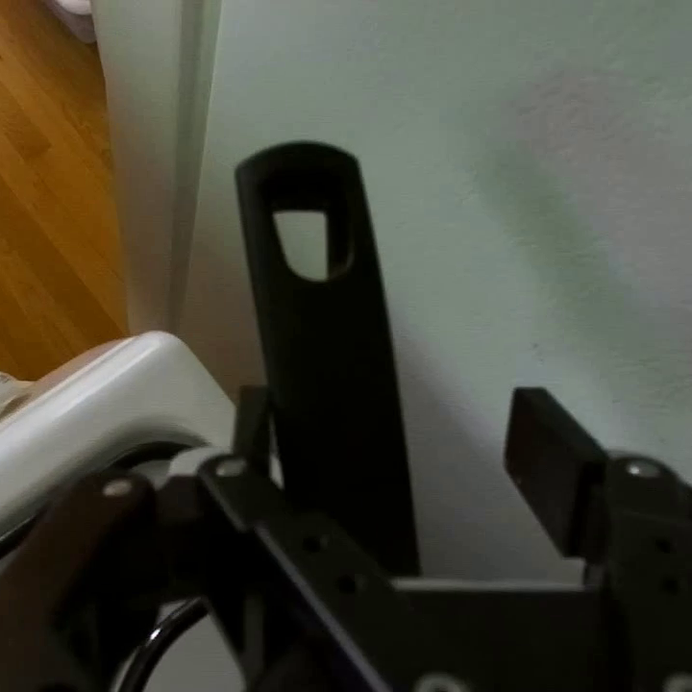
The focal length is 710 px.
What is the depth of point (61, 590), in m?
0.09
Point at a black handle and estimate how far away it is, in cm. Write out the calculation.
Location: (325, 333)
Edges: (266, 372), (392, 352)
Size in the image = sqrt((392 - 266)^2 + (372 - 352)^2) = 128 px
Actual size: about 3.0 cm
Distance = focal length * actual size / size in the image = 710 * 3.0 / 128 = 16.6 cm
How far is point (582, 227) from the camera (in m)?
0.19
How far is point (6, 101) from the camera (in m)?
1.38
